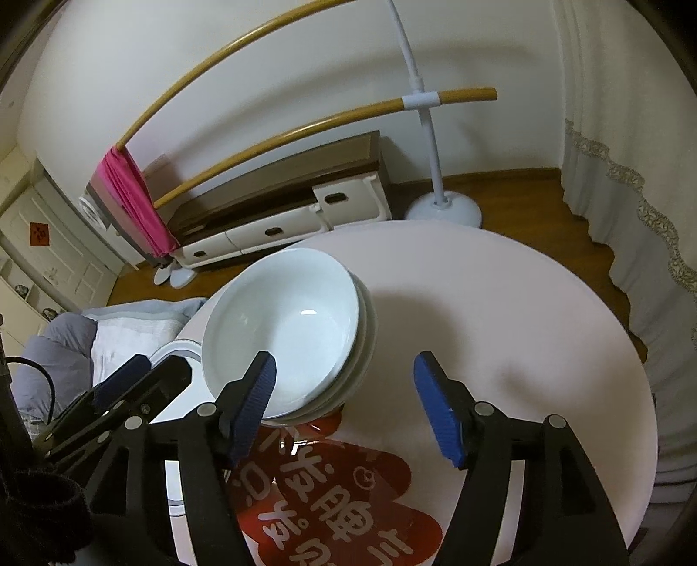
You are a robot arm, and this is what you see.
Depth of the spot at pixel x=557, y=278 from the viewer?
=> 180 mm.
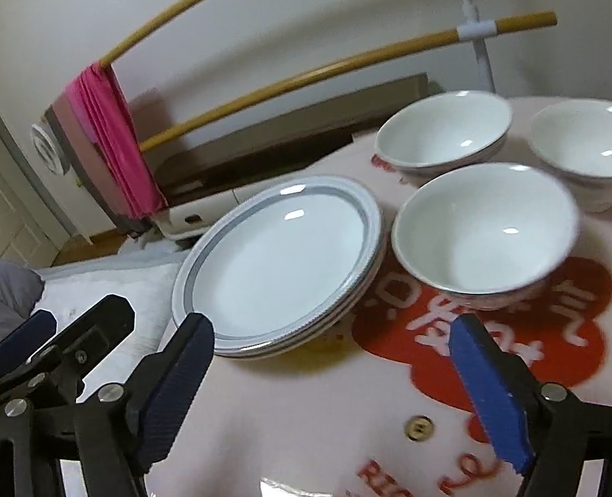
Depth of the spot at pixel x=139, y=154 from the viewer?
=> 1584 mm.
